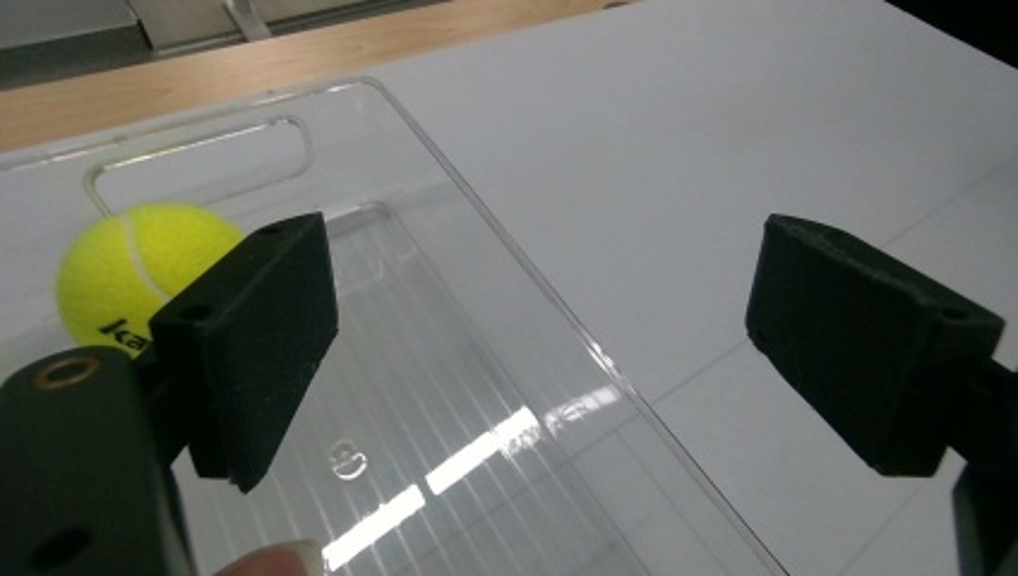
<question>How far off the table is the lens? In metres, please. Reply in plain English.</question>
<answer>The camera is at 0.210 m.</answer>
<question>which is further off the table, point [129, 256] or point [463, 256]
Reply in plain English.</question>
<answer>Point [129, 256] is higher.</answer>
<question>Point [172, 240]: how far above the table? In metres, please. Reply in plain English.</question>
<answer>Its height is 0.063 m.</answer>
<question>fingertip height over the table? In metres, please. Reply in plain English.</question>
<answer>The drop is 0.127 m.</answer>
